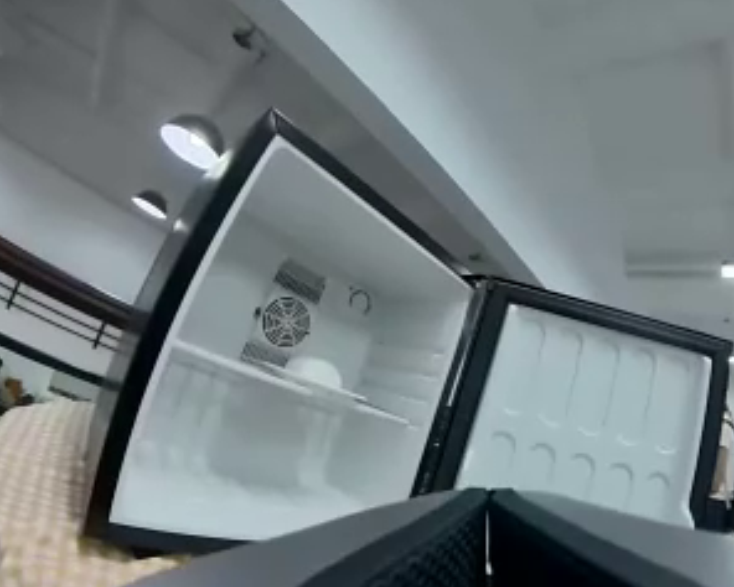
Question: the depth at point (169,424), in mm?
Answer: Around 528 millimetres.

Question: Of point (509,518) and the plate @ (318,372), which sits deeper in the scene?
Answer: The plate @ (318,372) is further.

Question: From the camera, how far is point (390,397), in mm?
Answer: Looks like 620 millimetres.

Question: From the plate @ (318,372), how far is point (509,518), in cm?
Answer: About 45.1 centimetres apart.

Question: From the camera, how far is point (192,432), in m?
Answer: I'd estimate 0.546 metres.

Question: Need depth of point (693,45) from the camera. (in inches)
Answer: Around 56.6 inches.

